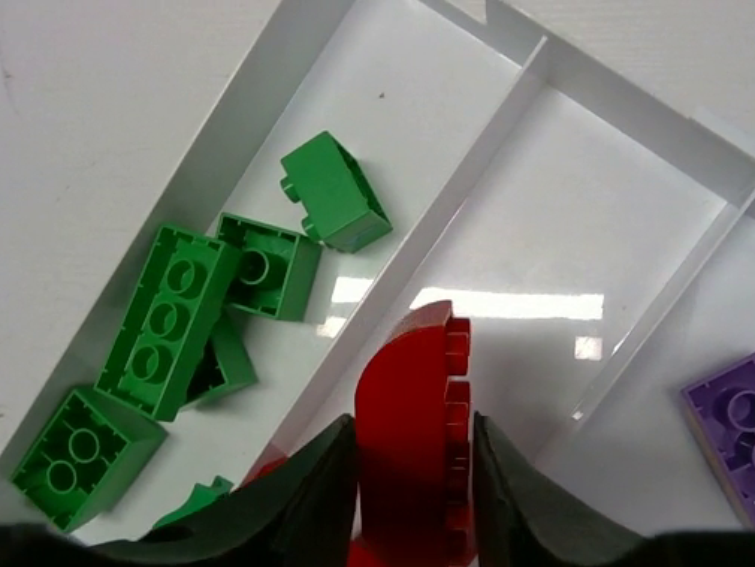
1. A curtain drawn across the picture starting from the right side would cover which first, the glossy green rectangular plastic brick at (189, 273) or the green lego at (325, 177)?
the green lego
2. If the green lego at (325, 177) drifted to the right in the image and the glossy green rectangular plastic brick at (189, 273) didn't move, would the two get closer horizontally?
no
